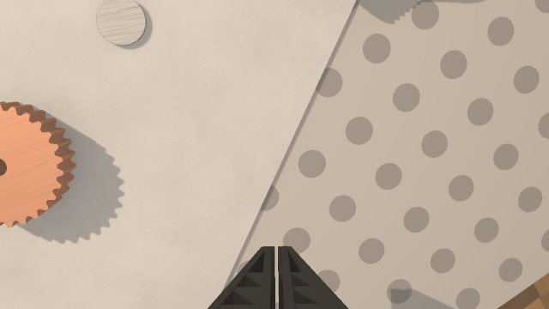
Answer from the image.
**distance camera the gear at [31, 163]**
16.6 centimetres.

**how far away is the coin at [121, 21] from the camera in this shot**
17.3 centimetres.

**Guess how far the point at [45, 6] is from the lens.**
17.1 centimetres.

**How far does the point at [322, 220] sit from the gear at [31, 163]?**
12.3 centimetres.

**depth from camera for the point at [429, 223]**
20.8 centimetres.

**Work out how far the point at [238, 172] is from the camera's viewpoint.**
19.1 centimetres.

